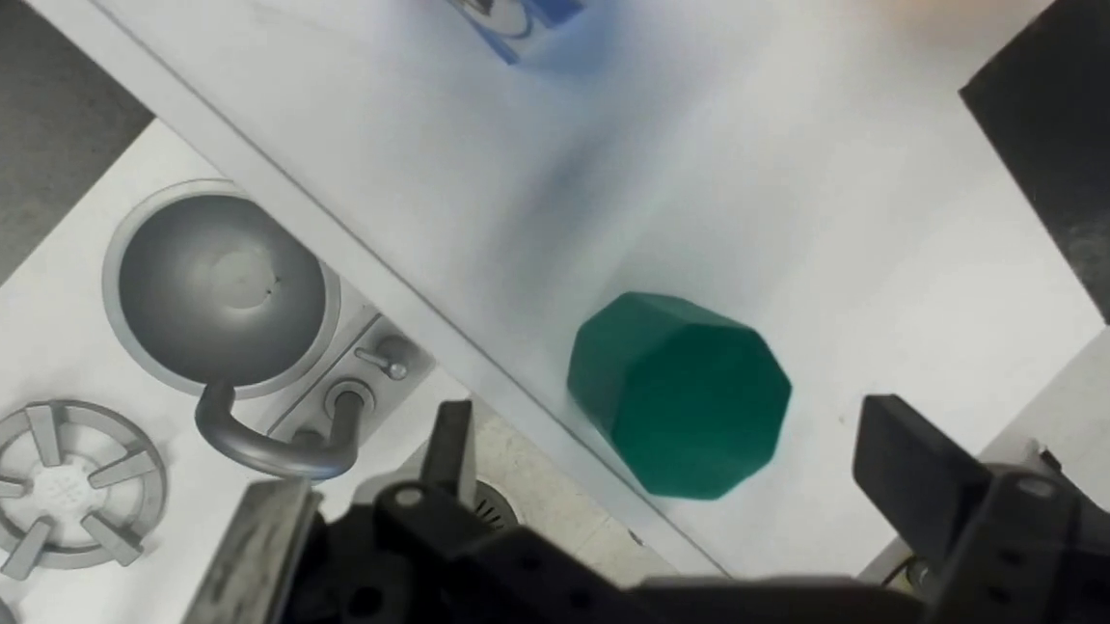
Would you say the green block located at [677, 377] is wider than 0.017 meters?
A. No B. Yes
B
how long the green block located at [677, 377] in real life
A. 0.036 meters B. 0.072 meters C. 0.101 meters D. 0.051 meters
D
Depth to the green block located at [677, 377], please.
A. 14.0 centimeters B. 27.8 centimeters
A
